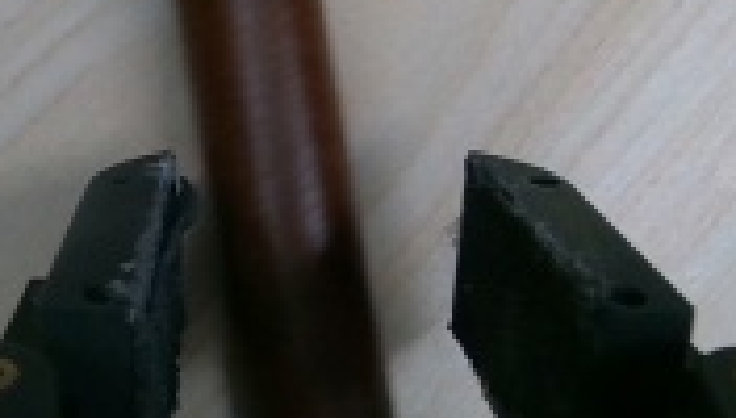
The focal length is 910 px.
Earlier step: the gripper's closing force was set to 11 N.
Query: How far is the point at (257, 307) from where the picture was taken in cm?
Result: 11.2 centimeters
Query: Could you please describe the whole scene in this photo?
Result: A smooth, dark brown, rod-like object runs from the top of the view to the bottom, over a pale surface with a wood-grain look. Two black gripper jaws with worn edges are open on either side of it. The picture is rather blurry.
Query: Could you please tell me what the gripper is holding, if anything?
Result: Nothing; its jaws are open.
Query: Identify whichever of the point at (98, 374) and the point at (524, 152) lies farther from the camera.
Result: the point at (524, 152)
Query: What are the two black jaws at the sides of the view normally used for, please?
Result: Grasping and holding objects.
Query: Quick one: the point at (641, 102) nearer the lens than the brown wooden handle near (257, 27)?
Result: no
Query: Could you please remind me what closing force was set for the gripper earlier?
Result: The gripper's closing force was set to 11 N.
